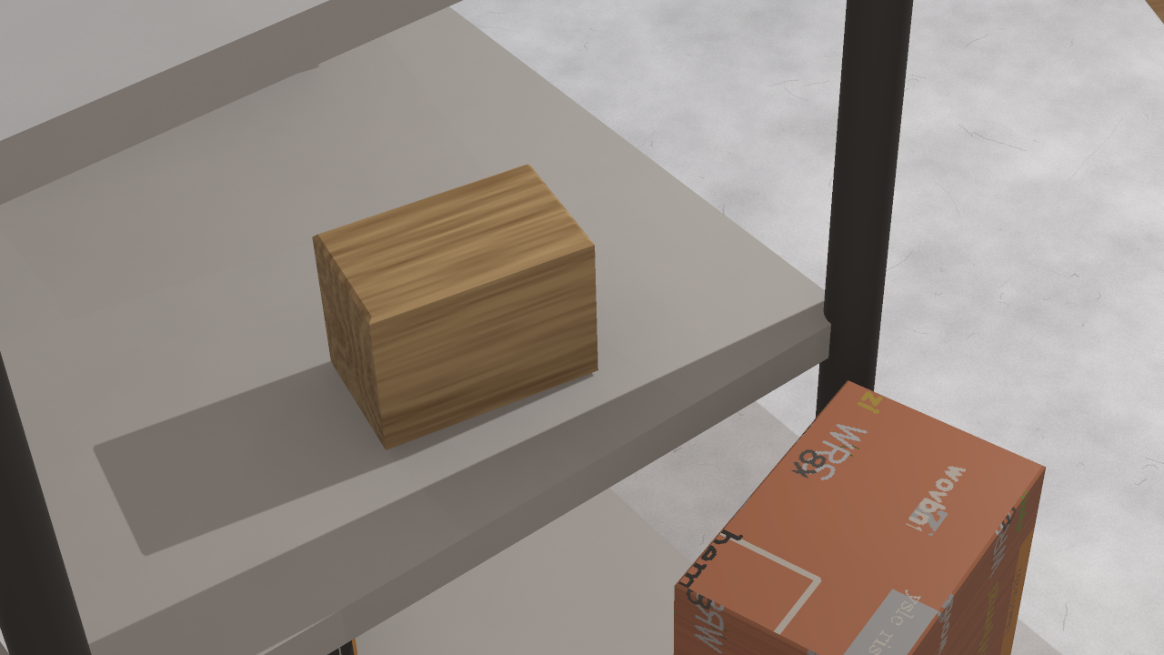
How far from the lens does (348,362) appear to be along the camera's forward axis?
1.881ft

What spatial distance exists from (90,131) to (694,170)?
1.937 ft

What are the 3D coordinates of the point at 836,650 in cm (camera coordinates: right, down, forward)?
(6.6, 8.4, 52.8)

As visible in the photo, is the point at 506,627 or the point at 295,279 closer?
the point at 295,279

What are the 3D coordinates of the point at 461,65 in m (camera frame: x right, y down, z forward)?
(-0.041, -0.090, 0.704)

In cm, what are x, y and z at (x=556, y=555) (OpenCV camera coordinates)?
(-1.0, 8.6, 77.5)

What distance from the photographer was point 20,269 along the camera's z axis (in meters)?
0.630

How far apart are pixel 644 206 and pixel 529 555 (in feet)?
0.605

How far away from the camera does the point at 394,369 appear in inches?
21.65

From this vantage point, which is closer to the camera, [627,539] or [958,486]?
[958,486]

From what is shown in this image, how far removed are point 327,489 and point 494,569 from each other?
0.219m

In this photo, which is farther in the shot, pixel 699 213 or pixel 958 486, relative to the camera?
pixel 699 213

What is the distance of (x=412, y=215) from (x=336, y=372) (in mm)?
57

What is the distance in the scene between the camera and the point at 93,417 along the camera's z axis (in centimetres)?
58.2

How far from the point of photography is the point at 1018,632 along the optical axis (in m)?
0.759

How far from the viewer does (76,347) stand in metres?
0.604

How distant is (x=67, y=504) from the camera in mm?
558

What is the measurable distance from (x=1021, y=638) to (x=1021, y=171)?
0.279 m

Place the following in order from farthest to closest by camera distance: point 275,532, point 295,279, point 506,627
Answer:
point 506,627 → point 295,279 → point 275,532

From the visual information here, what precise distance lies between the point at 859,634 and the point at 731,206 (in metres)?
0.435

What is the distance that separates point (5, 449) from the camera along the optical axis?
1.360 feet

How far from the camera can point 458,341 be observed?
555 mm

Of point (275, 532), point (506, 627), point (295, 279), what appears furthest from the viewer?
point (506, 627)
